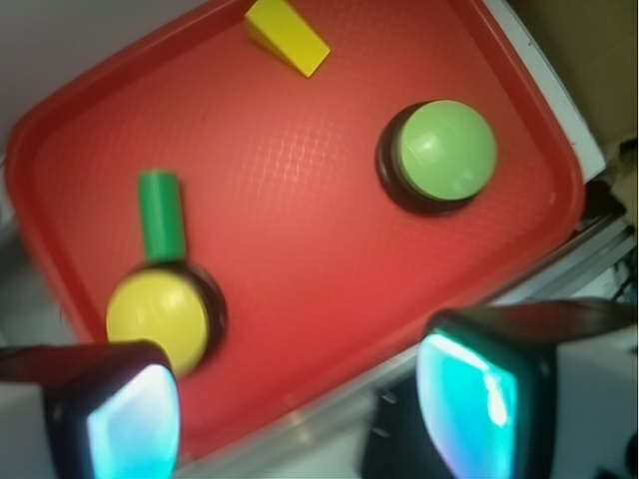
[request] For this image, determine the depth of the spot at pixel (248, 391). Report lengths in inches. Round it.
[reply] 11in.
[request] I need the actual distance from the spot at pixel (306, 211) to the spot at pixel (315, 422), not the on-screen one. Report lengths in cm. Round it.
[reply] 17cm.
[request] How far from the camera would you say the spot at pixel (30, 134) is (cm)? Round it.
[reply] 26cm.
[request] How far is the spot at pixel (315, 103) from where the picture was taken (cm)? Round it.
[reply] 28cm.
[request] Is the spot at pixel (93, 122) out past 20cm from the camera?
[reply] Yes.
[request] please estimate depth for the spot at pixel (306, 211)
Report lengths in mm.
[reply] 275mm.
